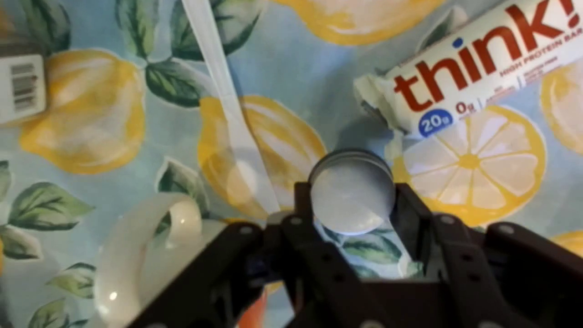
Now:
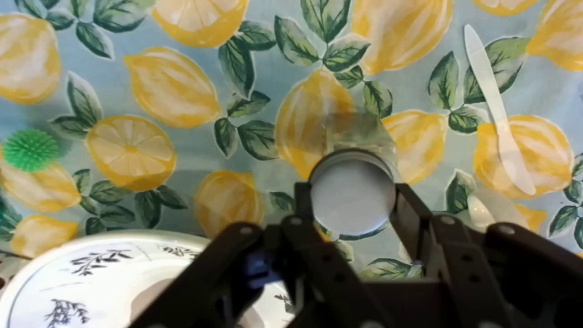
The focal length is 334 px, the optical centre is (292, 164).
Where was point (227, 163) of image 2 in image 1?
out of view
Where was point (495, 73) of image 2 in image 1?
[220, 18]
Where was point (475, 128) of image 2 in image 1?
[196, 102]
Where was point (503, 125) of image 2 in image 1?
[231, 106]
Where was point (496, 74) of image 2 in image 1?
[222, 21]
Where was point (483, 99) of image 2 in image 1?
[200, 57]
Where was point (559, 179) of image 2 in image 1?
hidden
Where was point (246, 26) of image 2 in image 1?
out of view
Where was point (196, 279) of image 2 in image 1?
on the gripper
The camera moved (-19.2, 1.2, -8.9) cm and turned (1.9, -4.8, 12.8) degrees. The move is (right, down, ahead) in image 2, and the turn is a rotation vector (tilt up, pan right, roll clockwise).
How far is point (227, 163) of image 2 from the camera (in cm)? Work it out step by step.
Match in image 1: out of view, so can't triangulate
Depth ≈ 30.2 cm
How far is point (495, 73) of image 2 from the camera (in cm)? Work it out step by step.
Match in image 1: (220, 18)
Lens distortion: small
Without the rotation = (220, 18) rotated by (-1.9, 4.8, -12.8) degrees = (221, 49)
Parallax in x = 221 − 495 = -274 px
Pixels from centre = 221 − 292 = -71 px
Depth = (focal length × move right − pixels from centre × move ahead) / parallax = (334 × (-19.2) − (-71) × (-8.9)) / (-274) = (-6412.8 − 631.9) / (-274) = -7044.7 / (-274) = 25.7 cm
